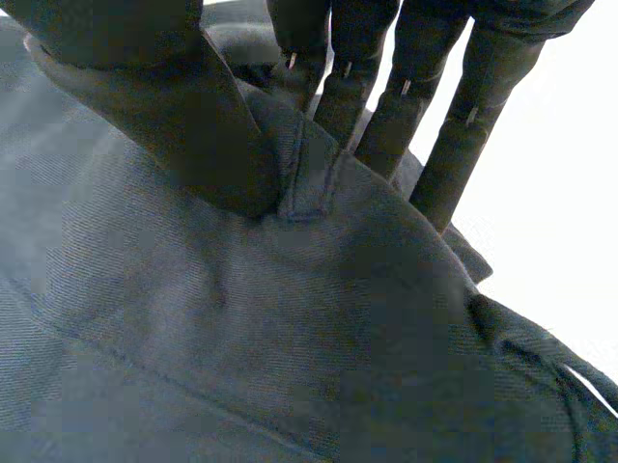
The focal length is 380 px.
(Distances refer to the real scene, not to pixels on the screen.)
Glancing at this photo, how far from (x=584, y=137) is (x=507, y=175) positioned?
106 mm

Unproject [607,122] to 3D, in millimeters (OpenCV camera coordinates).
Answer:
(288, -101, 359)

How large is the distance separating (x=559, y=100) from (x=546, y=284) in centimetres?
21.9

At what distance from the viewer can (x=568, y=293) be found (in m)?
0.25

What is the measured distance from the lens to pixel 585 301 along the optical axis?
0.813 ft

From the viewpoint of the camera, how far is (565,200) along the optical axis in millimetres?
292

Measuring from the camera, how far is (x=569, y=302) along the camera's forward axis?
0.25m

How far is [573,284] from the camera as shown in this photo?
0.25 m

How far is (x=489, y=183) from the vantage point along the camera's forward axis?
0.966 feet

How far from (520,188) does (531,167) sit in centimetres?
2.9

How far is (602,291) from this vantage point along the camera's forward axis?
251 mm

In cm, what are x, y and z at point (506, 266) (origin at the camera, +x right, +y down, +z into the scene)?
(13.7, 2.6, 25.9)

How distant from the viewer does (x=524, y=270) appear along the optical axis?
0.846 ft

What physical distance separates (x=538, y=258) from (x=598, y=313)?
48mm

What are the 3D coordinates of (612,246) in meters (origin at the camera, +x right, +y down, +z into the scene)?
(0.221, 0.013, 0.271)

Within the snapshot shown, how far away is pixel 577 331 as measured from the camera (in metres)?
0.24
